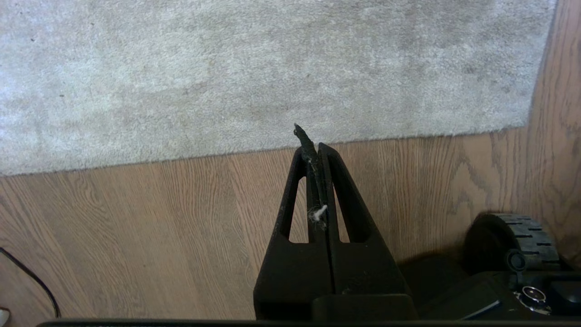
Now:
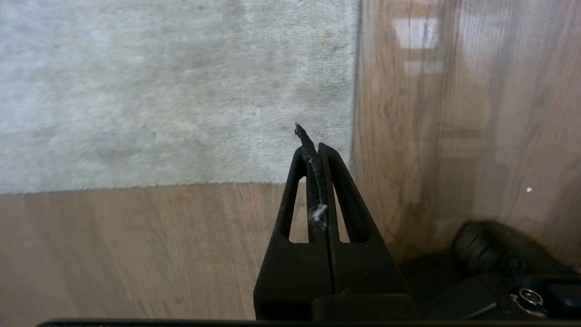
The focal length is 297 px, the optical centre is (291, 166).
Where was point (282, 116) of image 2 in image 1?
[466, 56]
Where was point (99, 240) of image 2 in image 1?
[232, 212]
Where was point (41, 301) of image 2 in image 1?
[159, 282]
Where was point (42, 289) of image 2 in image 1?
[162, 269]
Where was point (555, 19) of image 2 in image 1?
out of view
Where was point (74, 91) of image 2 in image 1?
[235, 39]
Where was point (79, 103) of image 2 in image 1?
[238, 52]
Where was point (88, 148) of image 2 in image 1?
[240, 105]
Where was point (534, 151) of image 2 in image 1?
out of view
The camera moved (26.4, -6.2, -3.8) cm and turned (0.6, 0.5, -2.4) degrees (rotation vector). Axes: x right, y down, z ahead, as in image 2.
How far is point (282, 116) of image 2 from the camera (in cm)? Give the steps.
Same point in image 1: (466, 56)
Lens distortion: small
Without the rotation = (466, 56) rotated by (-0.6, -0.5, 2.4) degrees = (466, 67)
Disparity in x = 466 - 282 = 184 px
Pixels from centre = 466 - 291 = 175 px
Depth = (focal length * move right - pixels from centre * move ahead) / disparity = (297 * 26.4 - 175 * (-3.8)) / 184 = (7840.8 - (-665)) / 184 = 8505.8 / 184 = 46.2 cm
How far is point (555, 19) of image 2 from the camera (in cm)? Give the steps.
Same point in image 1: out of view, so can't triangulate
Depth by eye ~ 39.8 cm
